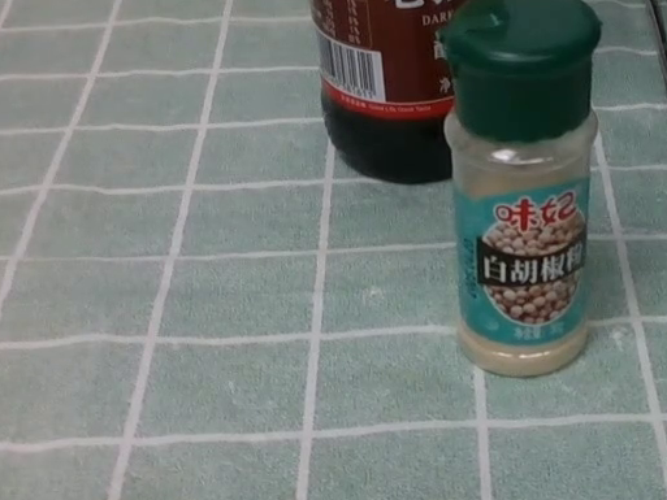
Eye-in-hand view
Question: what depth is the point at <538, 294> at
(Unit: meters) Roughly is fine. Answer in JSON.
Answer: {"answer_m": 0.30}

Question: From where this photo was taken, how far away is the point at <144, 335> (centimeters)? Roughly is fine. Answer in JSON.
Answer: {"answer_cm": 35}

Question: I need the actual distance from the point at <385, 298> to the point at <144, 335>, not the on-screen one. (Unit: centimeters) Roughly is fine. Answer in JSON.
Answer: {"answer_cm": 7}

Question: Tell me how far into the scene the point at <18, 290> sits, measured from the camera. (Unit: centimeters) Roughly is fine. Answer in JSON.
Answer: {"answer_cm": 37}

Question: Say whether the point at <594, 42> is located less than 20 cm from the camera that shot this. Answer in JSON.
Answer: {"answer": false}

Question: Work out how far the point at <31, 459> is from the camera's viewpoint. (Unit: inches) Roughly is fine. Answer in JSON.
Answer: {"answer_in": 12}

